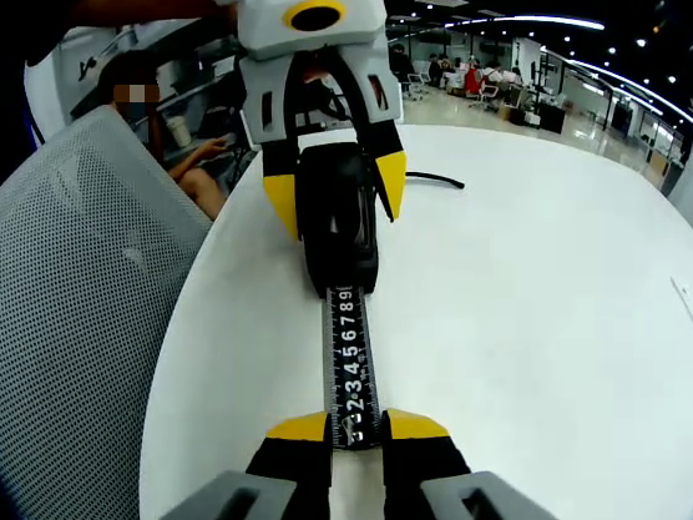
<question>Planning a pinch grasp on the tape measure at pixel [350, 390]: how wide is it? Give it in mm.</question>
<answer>24</answer>
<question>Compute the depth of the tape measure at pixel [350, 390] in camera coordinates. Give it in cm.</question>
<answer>12.0</answer>
